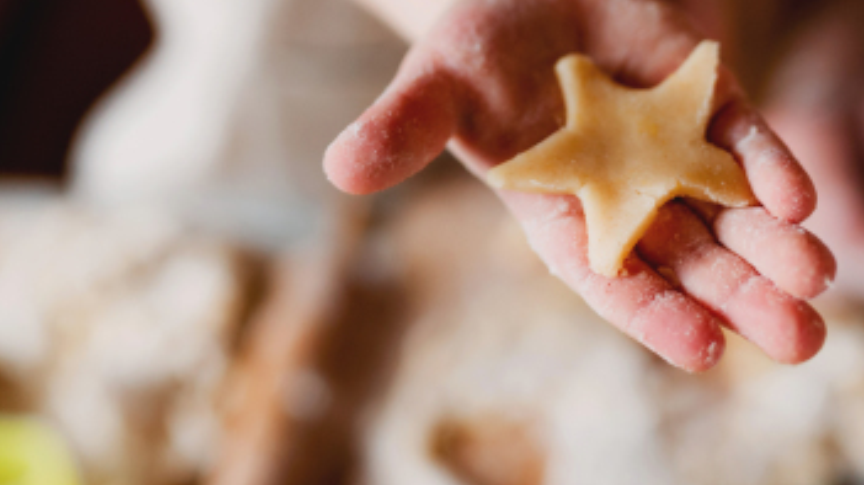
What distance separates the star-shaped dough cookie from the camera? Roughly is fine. That's 29 cm.
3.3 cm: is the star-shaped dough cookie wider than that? yes
